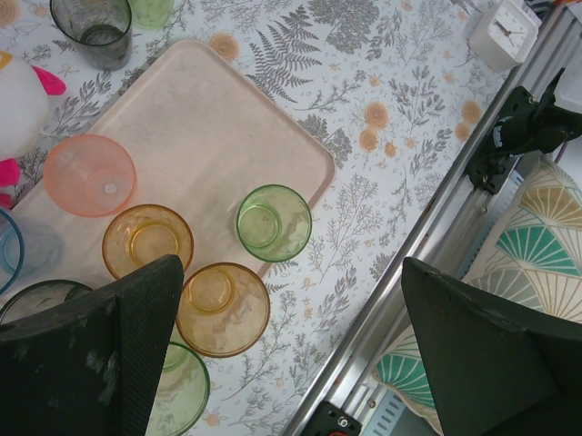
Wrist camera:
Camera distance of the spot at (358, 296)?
Approximately 50.5 centimeters
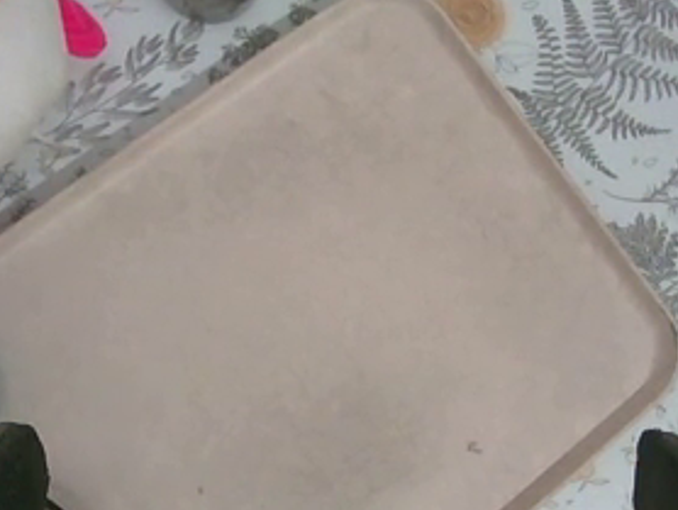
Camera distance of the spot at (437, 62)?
Approximately 52.1 centimeters
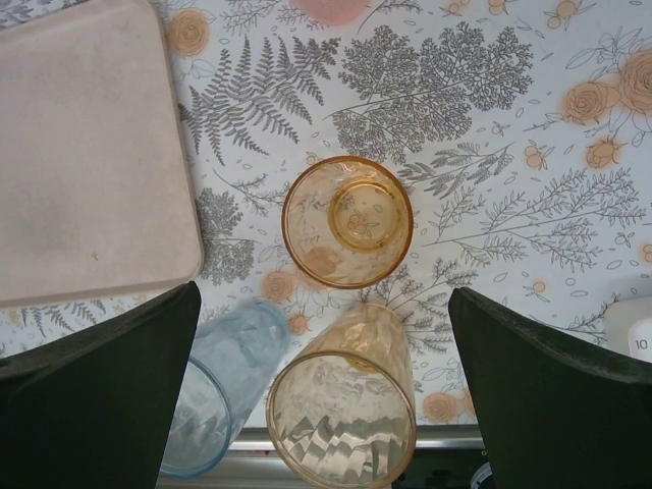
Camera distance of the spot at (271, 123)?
Approximately 34.5 centimeters
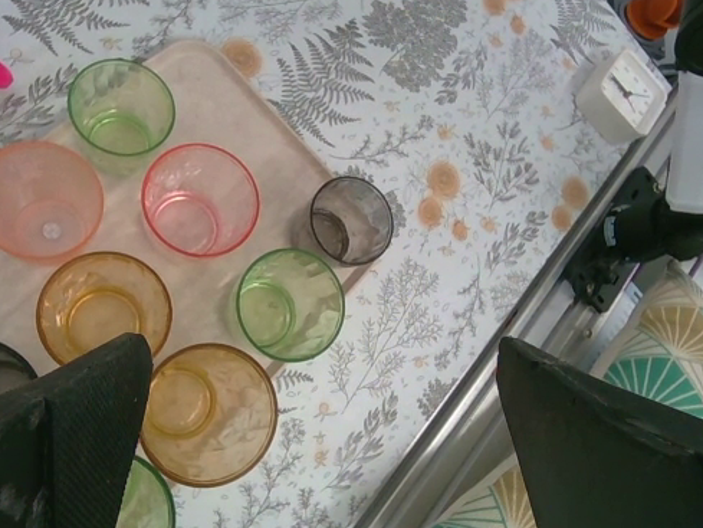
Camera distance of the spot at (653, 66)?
Approximately 77.3 centimeters
